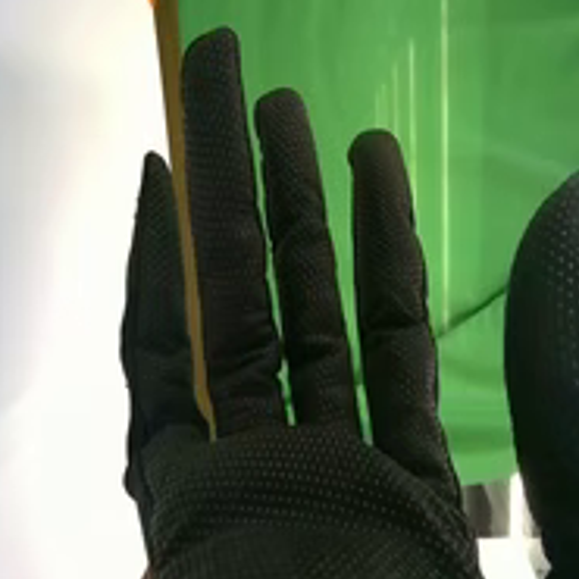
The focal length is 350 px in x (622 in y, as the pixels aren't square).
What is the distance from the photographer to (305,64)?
1213 millimetres

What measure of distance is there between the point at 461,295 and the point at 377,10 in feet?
2.059

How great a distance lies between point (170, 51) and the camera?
38.9cm

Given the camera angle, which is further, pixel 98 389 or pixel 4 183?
pixel 98 389

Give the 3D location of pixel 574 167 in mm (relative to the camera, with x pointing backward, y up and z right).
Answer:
(-1153, 230, 951)

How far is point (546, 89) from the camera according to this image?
1.136 m

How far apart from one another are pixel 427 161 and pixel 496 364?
48.0 centimetres

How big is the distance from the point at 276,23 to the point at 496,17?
71.7cm

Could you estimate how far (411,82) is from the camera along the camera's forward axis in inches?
46.57

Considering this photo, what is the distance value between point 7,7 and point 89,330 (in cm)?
12.2

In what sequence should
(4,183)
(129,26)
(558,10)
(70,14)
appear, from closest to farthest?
(4,183)
(70,14)
(129,26)
(558,10)

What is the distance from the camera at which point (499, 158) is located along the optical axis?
46.59 inches

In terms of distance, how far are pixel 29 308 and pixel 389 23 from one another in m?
1.192

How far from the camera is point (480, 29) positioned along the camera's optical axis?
1.134m

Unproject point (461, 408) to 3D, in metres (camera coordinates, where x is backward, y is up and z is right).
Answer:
(-1.281, -0.244, 0.629)

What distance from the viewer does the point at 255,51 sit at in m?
1.217

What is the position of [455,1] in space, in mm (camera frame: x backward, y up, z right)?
(-1137, 531, 544)

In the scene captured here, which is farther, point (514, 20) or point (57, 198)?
point (514, 20)

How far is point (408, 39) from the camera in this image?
1.170 meters

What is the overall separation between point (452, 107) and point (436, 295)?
36.6 centimetres

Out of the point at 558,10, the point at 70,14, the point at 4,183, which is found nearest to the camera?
the point at 4,183

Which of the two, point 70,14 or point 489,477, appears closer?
point 70,14

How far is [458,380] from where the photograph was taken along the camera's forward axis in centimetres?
127.2
